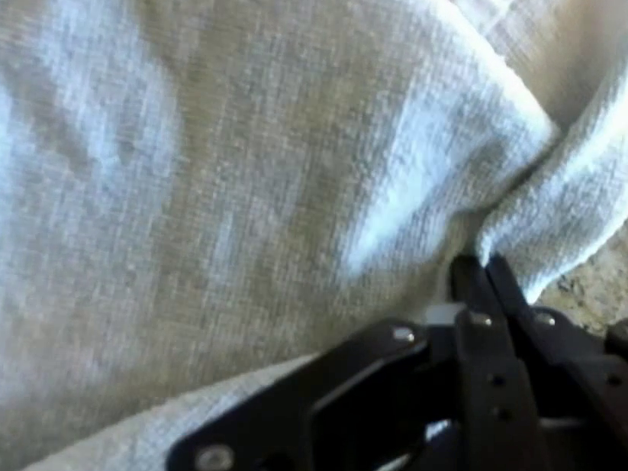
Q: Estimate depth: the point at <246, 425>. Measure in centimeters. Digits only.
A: 9.4
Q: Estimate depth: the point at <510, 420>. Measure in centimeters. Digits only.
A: 8.4
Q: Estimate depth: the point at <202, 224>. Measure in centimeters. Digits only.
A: 15.4
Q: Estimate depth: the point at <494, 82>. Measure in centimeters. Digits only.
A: 14.1
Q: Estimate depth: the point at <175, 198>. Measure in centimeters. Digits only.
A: 15.3
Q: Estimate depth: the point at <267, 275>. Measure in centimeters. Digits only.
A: 15.5
